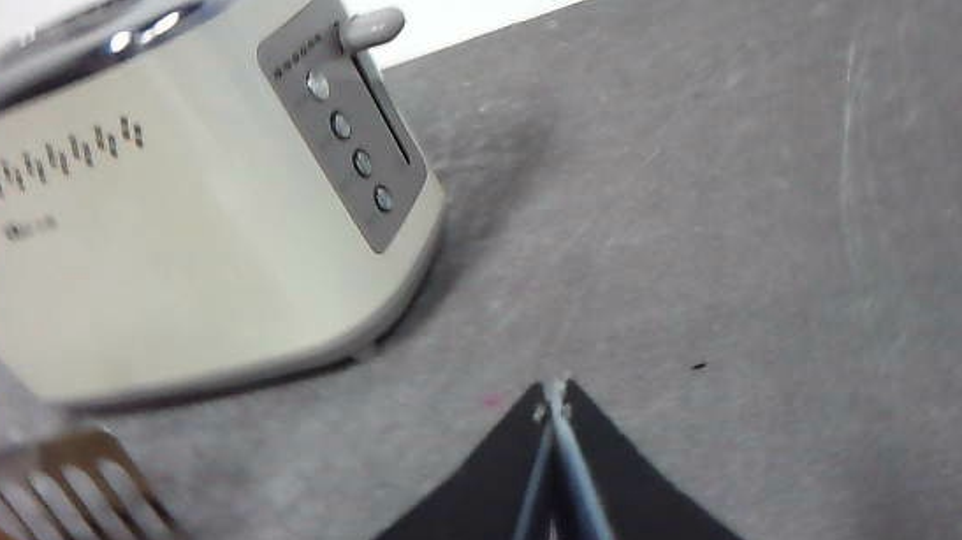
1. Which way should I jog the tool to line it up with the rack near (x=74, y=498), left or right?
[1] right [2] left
2
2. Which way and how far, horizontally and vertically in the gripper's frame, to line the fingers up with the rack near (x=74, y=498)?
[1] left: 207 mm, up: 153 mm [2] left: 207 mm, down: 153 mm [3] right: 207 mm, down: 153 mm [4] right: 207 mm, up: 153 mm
2
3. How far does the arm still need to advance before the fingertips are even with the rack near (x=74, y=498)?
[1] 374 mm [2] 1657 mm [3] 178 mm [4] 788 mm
3
